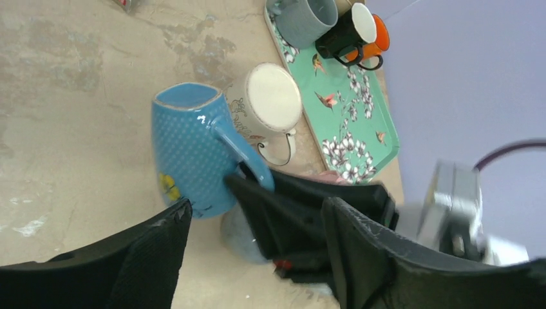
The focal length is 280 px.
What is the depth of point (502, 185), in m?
0.629
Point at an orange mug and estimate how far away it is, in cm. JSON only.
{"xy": [384, 43], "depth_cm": 64.1}
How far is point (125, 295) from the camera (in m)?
0.082
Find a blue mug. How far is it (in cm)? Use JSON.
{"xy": [201, 148], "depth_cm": 21.3}
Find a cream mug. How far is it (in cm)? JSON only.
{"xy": [262, 93], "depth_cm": 37.1}
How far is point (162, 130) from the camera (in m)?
0.210
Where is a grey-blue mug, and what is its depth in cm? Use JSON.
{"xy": [306, 17], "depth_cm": 50.8}
